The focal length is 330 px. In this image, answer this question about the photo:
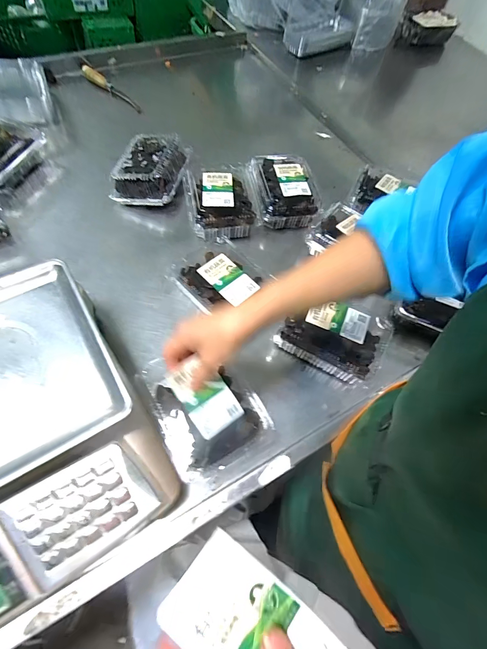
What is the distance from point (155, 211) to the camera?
66.7 cm

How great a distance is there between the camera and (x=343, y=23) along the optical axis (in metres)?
1.06

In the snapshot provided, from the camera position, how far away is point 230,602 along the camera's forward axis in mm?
197

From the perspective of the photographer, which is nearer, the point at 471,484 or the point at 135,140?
the point at 471,484

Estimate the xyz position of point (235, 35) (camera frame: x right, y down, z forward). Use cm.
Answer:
(-2.6, -94.1, 107.5)

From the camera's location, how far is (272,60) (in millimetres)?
1042

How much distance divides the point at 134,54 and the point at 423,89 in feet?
3.38

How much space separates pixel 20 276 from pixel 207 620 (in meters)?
0.43

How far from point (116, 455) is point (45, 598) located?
15.2cm

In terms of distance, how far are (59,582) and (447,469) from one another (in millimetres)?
398

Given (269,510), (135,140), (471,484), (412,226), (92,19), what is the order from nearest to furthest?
(471,484) < (412,226) < (269,510) < (135,140) < (92,19)

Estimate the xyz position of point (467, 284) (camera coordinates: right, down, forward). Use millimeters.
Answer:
(173, -31, 254)

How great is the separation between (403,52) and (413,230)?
133.4 centimetres

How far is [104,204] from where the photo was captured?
0.68 m

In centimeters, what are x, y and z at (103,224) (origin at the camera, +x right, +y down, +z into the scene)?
(-27.7, -19.7, 65.3)

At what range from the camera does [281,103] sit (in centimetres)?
117.1

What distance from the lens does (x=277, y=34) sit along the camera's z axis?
1.11 m

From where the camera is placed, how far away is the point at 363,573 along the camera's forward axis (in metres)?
0.34

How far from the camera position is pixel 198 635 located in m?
0.19

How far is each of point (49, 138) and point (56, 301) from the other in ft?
1.87

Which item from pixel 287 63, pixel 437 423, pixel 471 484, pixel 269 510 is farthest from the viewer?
pixel 287 63

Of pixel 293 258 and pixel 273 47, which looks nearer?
pixel 293 258

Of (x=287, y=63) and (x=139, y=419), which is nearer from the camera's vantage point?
(x=139, y=419)
